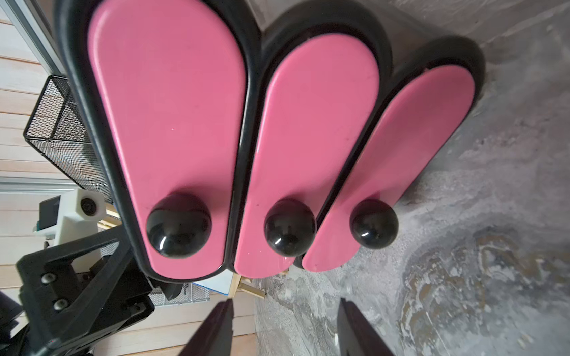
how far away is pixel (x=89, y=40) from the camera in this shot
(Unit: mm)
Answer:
68
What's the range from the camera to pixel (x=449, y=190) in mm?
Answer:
138
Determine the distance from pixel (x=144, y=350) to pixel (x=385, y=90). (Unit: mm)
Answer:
817
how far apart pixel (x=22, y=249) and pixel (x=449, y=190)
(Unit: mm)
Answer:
972
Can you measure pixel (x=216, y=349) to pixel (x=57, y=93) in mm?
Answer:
475
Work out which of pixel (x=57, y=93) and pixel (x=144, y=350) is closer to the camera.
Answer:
pixel (x=57, y=93)
